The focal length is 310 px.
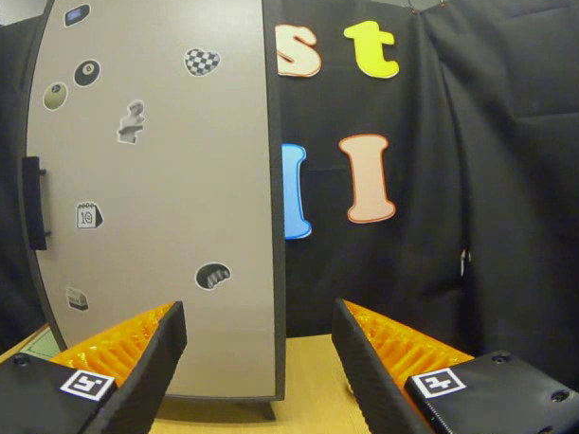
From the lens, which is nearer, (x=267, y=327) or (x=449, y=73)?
(x=267, y=327)

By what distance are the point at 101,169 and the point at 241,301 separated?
283 millimetres

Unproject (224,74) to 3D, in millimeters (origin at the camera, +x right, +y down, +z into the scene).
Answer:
(-82, -209, 345)

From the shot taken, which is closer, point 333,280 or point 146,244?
point 146,244

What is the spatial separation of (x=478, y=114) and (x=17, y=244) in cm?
160.0

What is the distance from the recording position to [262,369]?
440 millimetres

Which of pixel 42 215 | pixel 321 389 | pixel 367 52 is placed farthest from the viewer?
pixel 367 52

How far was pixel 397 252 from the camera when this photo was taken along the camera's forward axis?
3.408ft

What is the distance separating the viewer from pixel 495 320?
2.195 feet

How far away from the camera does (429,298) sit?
34.82 inches

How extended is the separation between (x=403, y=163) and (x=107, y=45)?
1.04 metres

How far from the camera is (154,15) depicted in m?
0.31

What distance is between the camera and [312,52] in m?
0.98

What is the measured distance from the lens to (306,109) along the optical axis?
1.03m

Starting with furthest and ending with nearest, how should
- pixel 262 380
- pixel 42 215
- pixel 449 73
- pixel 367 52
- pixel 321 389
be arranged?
pixel 367 52, pixel 449 73, pixel 321 389, pixel 262 380, pixel 42 215

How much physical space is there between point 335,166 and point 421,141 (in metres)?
0.33

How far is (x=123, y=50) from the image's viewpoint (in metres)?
0.31

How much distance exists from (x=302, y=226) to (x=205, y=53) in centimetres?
77.0

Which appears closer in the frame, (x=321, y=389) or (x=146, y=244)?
(x=146, y=244)

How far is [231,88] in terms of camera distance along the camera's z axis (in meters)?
0.35

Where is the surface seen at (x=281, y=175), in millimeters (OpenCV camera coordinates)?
(-9, -59, 380)

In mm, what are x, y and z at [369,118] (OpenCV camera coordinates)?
(306, -406, 1049)

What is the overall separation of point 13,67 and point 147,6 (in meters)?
1.03
